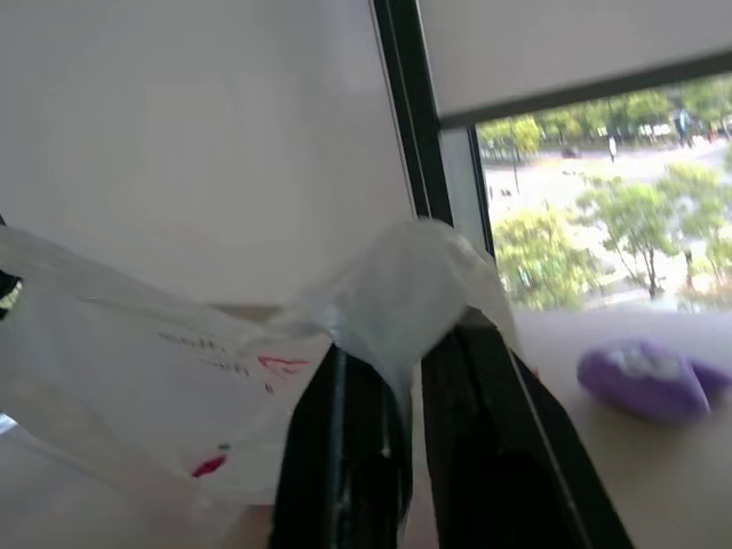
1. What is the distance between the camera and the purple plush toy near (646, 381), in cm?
It's 32.7 centimetres away.
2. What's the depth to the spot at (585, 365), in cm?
The camera is 36.9 centimetres from the spot at (585, 365).
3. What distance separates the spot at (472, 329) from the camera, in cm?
About 7.4 centimetres.
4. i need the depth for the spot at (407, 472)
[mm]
That's 63 millimetres.
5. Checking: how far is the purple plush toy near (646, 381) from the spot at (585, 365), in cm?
My estimate is 4.9 centimetres.
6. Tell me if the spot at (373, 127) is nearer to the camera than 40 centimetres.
No.
